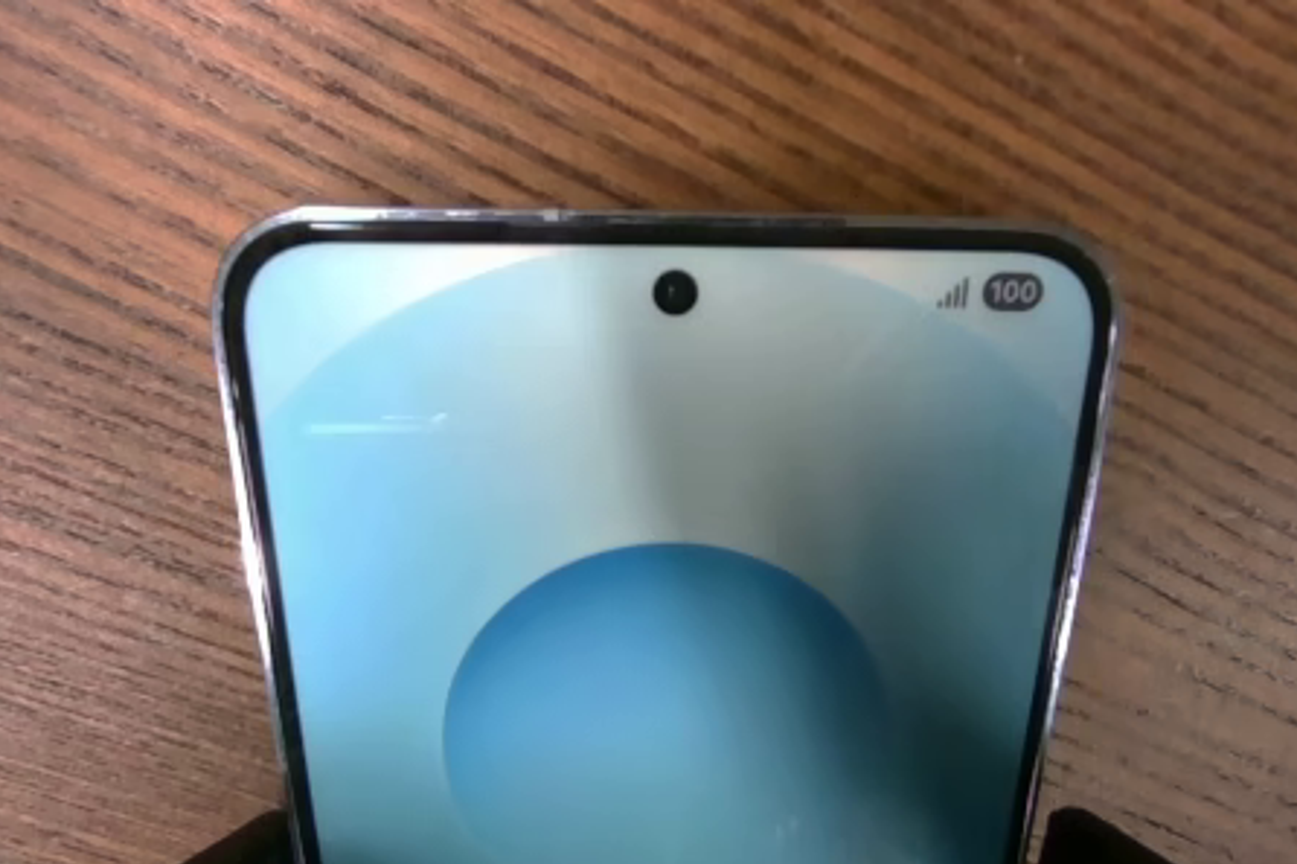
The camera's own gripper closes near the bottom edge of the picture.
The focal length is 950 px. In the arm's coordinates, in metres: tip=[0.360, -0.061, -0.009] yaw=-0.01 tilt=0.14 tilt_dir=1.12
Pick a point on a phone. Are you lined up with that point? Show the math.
Phone: at (667, 455)
Going straight down, the gripper lands at: (674, 860)
Offset right in the picture ≈ -0.001 m
Offset up in the picture ≈ 0.044 m
Picture right, in the arm's axes = (cos(yaw), sin(yaw)) = (cos(-0.01), sin(-0.01)) = (1.000, -0.010)
Picture up, in the arm's axes = (-sin(yaw), cos(yaw)) = (0.010, 1.000)
Move = offset right × picture right + offset up × picture up = -0.001 × (1.000, -0.010) + 0.044 × (0.010, 1.000) = (-0.001, 0.044) m
Target = tip + move = (0.360, -0.061) + (-0.001, 0.044) = (0.359, -0.017) m
Distance to move = √((-0.001)² + 0.044²) = 0.044 m
Lined up (within 0.02 m)? 0.044 ≥ 0.02, so no
